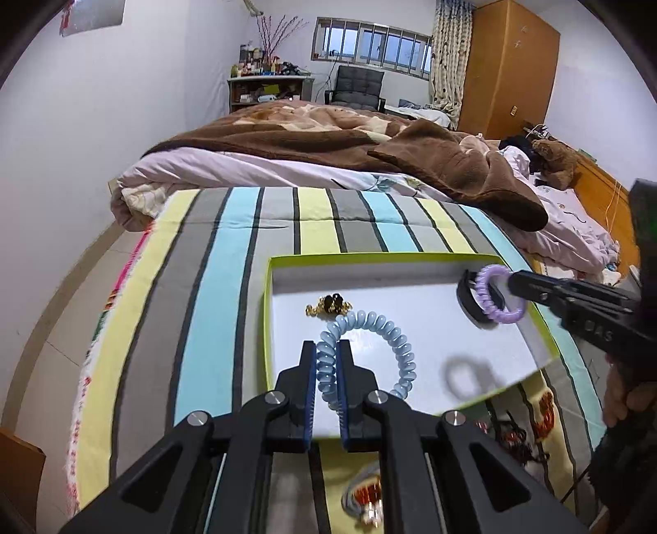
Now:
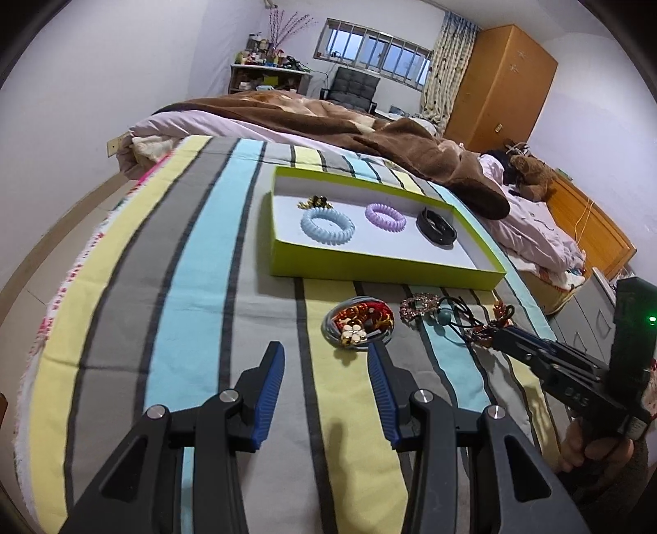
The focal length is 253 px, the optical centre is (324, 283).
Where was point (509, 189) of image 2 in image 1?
[535, 178]
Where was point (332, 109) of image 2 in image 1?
[339, 116]
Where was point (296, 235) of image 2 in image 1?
hidden
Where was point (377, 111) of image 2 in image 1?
[386, 107]
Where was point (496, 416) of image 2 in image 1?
on the gripper
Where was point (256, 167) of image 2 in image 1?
[250, 240]
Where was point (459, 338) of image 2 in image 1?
hidden
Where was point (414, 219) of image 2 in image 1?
[453, 286]
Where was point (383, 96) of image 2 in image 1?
[390, 90]
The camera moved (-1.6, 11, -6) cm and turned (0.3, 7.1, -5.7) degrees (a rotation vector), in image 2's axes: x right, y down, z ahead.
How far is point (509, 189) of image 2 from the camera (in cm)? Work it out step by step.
Same point in image 1: (535, 178)
Lens distortion: too large to triangulate
Estimated depth ≈ 122.0 cm
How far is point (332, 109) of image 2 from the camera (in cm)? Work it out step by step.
Same point in image 1: (339, 116)
Lens distortion: too large to triangulate
Estimated depth ≈ 104.8 cm
